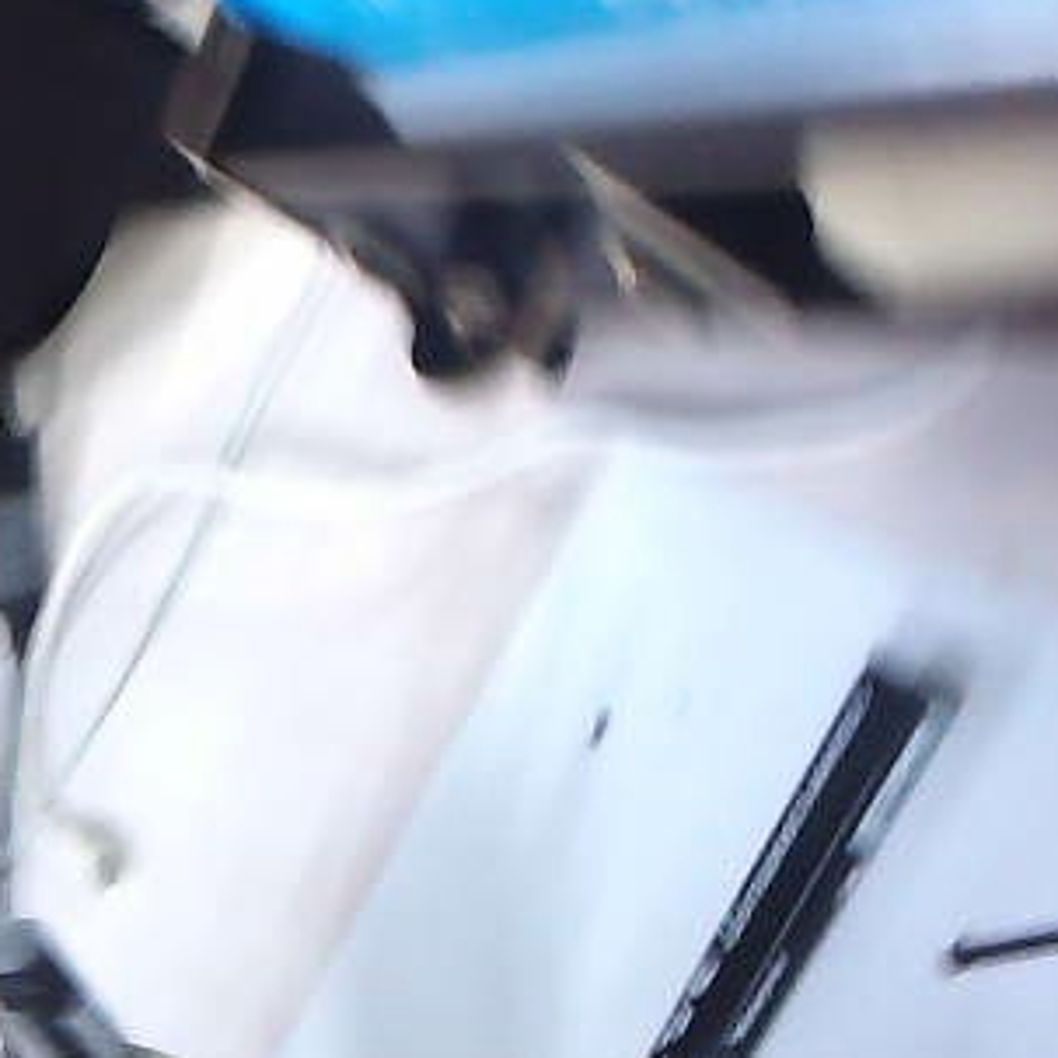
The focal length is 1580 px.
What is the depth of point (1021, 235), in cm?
24.3
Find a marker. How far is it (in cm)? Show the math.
Position in the image: (741, 993)
Edges: (696, 974), (772, 1016)
Size in the image = √((772 - 696)² + (1016 - 974)²) = 87 px
Actual size ≈ 1.5 cm
Distance from the camera = focal length × actual size / size in the image = 1580 × 1.5 / 87 = 27.2 cm
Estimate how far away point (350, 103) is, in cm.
30.8
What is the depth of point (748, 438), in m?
0.353
